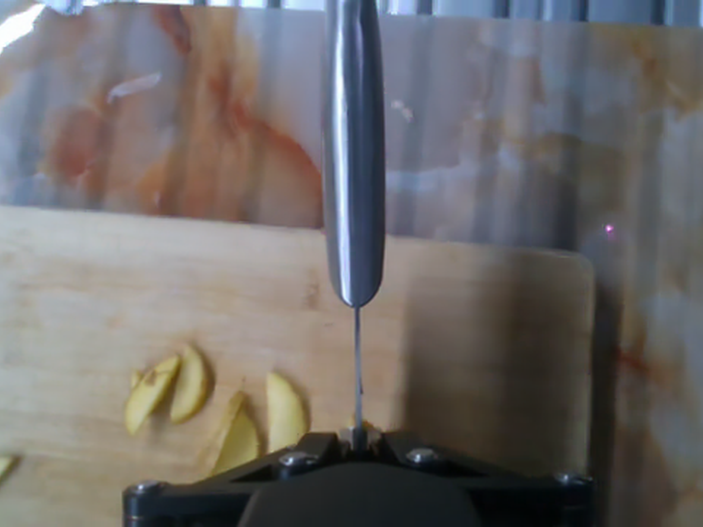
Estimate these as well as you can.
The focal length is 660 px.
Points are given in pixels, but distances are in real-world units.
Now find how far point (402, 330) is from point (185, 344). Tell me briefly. Roughly 10.3 cm in a straight line.
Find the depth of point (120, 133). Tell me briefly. Looks like 35.2 cm.
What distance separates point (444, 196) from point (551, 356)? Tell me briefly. Looks like 9.4 cm.
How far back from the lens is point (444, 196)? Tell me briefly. It's roughly 33.4 cm from the lens.
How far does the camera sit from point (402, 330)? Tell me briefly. It's roughly 31.1 cm from the lens.
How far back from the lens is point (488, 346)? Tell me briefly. I'd say 30.7 cm.
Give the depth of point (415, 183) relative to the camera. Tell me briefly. About 33.6 cm from the camera.
